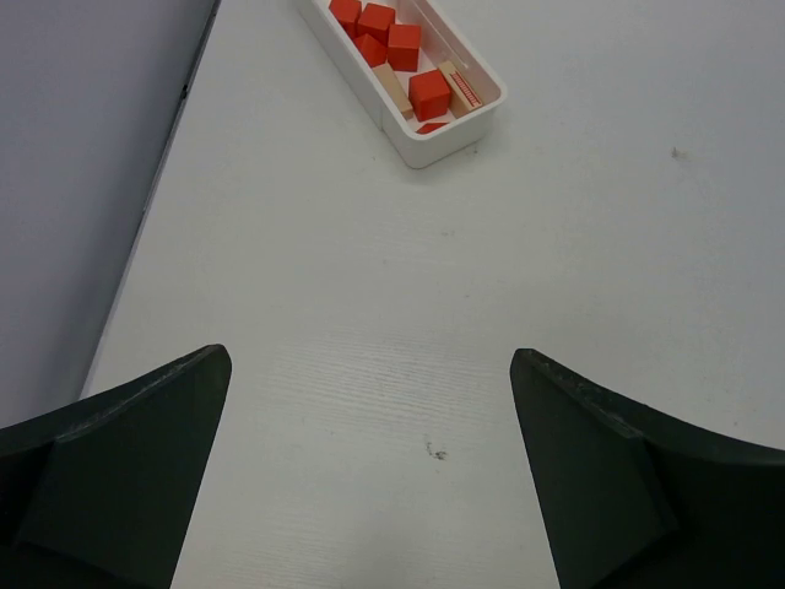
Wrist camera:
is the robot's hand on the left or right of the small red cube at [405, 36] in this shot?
left
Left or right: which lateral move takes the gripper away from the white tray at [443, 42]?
left
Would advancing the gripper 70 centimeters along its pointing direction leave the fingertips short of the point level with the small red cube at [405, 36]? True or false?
False.
